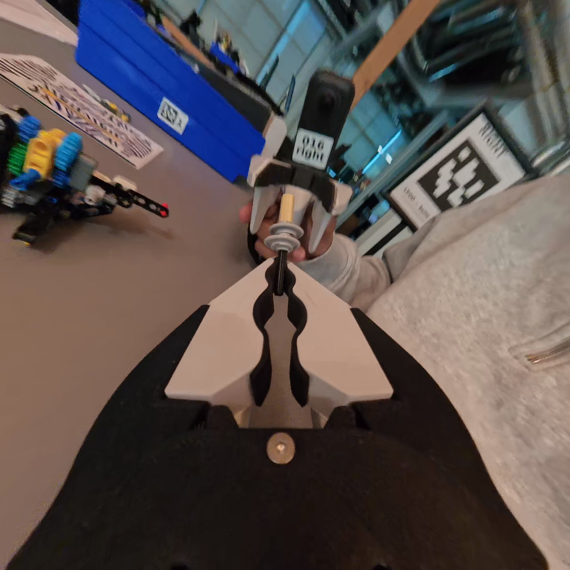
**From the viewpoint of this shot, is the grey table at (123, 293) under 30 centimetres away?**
Yes

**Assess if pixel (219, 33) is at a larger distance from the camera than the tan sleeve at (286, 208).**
Yes

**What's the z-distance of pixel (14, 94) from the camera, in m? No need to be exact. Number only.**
0.21

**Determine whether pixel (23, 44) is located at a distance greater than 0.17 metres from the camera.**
Yes

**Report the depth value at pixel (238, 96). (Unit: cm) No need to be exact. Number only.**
41

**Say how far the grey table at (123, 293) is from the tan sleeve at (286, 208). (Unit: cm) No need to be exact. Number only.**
12

